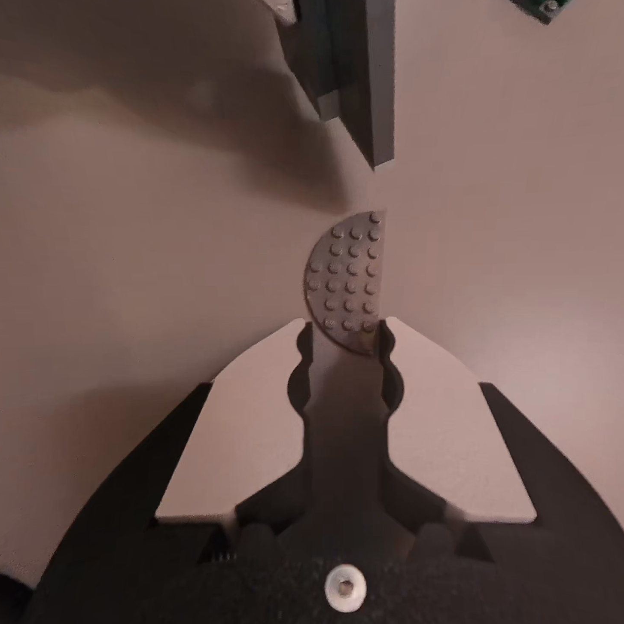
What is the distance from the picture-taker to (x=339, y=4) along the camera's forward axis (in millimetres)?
106

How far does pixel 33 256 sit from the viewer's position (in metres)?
0.171

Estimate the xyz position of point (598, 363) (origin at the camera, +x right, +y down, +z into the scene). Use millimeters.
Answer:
(120, 22, 131)

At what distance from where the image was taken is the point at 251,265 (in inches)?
6.26

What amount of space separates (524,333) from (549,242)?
0.043m

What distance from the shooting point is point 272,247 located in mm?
160

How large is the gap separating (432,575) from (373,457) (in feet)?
0.295

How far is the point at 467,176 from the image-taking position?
6.22 inches

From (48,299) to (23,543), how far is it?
99 mm

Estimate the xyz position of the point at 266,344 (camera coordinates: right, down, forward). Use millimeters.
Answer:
(-13, 11, 112)

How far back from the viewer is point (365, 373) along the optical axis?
0.141 m

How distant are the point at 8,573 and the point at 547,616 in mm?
187

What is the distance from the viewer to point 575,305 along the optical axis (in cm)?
13.8

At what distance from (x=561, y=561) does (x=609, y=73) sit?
21.7cm

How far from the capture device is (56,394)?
0.154 metres

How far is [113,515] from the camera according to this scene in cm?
6.3

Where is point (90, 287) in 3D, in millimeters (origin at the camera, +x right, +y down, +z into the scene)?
(-95, -9, 164)

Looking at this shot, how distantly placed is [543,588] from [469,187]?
6.02 inches
